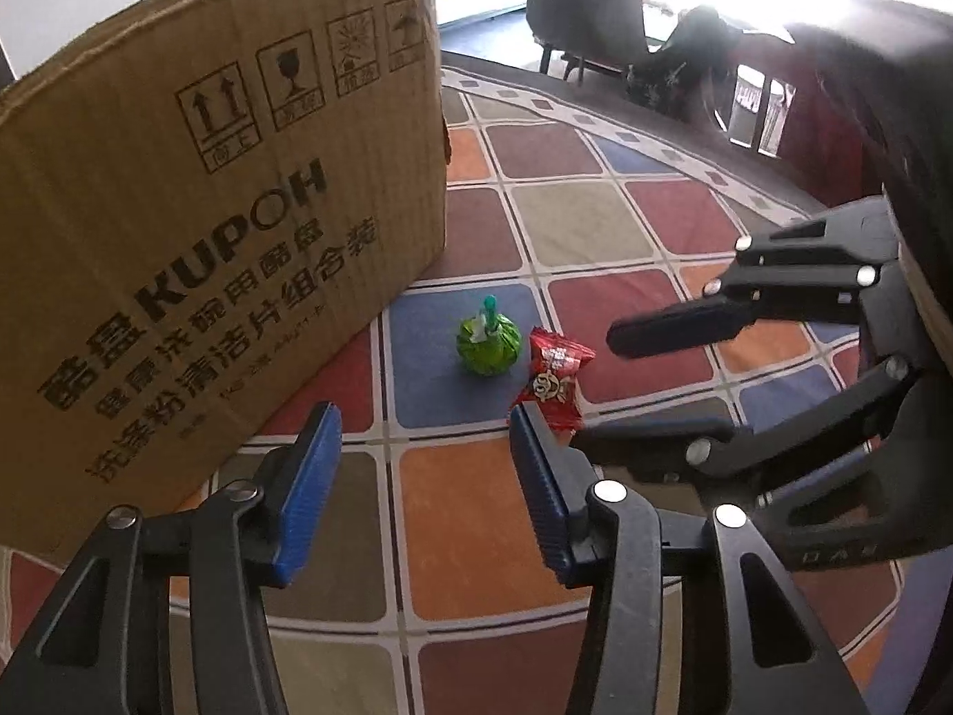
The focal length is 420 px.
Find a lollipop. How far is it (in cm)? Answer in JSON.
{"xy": [488, 345], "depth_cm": 15.7}
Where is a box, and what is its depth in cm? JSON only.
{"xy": [169, 221], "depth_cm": 8.7}
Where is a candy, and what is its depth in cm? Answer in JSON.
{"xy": [552, 379], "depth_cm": 15.3}
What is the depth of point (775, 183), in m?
0.240
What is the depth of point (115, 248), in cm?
7.8
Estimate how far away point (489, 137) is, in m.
0.282
